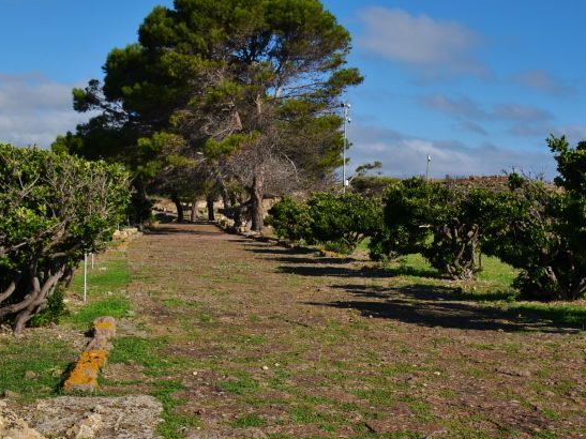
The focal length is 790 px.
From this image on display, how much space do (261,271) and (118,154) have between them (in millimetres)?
23471

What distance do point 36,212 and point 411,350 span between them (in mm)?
5545

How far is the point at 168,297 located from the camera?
51.5 feet

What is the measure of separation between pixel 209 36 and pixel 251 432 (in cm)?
3665

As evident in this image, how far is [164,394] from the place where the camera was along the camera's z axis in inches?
298

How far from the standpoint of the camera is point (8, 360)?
30.1 feet

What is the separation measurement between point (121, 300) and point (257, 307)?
8.47 feet

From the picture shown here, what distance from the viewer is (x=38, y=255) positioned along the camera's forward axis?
10890 mm

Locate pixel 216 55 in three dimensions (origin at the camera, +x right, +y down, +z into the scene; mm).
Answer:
(-4027, -8754, 42401)

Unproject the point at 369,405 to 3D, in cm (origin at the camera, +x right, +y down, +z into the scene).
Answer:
(72, 175, 732)

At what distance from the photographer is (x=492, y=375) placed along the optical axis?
874 centimetres

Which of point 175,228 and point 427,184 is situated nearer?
point 427,184

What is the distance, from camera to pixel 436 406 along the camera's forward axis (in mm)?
7320

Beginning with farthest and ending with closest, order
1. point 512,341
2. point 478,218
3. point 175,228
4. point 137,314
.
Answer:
1. point 175,228
2. point 478,218
3. point 137,314
4. point 512,341

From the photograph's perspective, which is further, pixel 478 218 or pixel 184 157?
pixel 184 157

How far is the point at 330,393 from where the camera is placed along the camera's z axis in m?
7.75

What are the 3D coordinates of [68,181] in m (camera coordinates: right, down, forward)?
(-3.21, -0.54, 11.47)

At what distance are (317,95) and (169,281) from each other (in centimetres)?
2658

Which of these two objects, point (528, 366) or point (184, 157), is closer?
point (528, 366)

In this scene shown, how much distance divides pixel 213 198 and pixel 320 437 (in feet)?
197

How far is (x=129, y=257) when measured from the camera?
2662 cm

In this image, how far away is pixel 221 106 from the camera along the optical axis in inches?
1646

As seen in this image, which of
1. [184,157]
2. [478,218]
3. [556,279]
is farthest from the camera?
[184,157]
